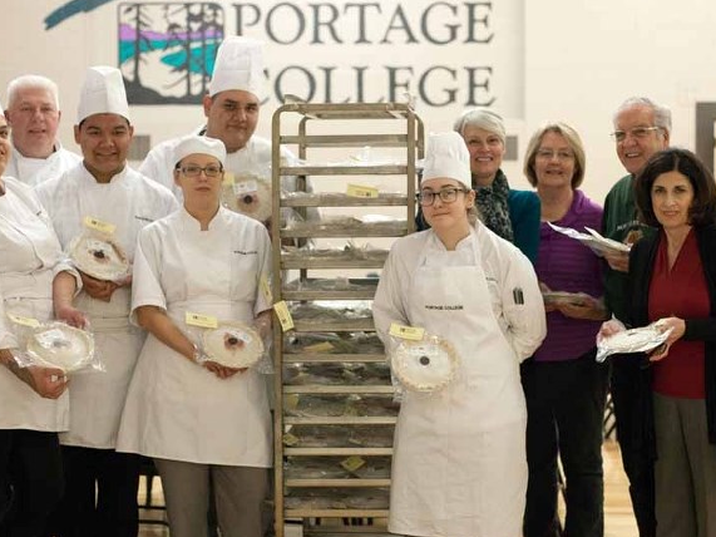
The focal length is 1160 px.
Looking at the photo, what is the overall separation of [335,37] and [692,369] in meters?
7.58

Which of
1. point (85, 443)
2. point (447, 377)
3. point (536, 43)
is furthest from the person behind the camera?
point (536, 43)

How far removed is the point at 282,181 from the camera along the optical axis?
4358mm

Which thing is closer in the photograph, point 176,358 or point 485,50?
point 176,358

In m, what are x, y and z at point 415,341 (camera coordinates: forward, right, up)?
(3.37, 0.17, -0.21)

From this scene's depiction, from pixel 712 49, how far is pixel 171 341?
776 cm

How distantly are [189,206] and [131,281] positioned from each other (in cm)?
34

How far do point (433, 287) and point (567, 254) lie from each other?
81 cm

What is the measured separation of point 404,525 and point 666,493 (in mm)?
788

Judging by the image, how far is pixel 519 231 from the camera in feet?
12.8

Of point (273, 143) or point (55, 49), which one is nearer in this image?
point (273, 143)

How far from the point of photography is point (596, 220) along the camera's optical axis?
13.6 feet

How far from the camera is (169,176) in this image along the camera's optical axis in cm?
449

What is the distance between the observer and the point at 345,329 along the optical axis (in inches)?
154

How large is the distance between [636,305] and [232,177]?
64.8 inches

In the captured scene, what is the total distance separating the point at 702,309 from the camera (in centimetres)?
333

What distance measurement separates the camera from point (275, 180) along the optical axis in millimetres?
3852

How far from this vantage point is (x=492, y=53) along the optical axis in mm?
10460

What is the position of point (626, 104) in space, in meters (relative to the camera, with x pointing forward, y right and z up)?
(4.02, 0.93, 0.57)

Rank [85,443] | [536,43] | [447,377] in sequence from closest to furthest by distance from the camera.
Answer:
1. [447,377]
2. [85,443]
3. [536,43]

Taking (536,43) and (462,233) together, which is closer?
(462,233)

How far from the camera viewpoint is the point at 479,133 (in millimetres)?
3937

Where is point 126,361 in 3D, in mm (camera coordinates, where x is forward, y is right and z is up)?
(3994, -792, -319)
